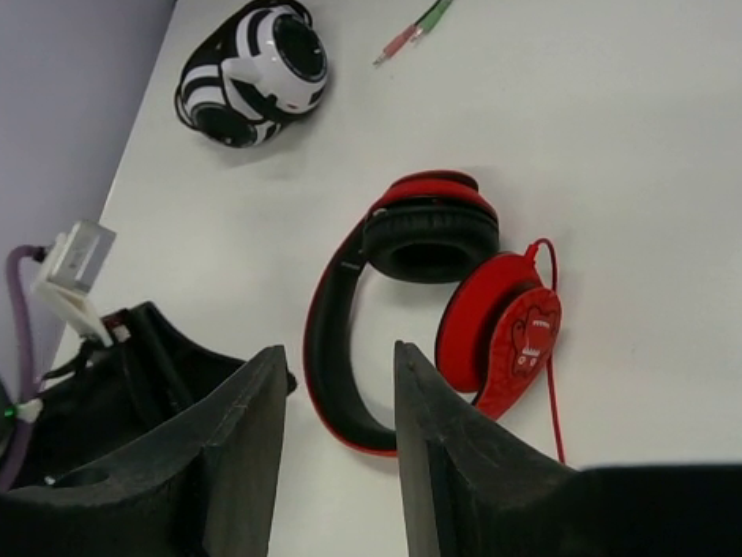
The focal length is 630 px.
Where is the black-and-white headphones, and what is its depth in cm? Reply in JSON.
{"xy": [254, 79], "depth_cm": 53.0}
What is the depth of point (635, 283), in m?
0.359
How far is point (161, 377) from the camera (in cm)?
36.0
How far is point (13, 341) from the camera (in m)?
0.801
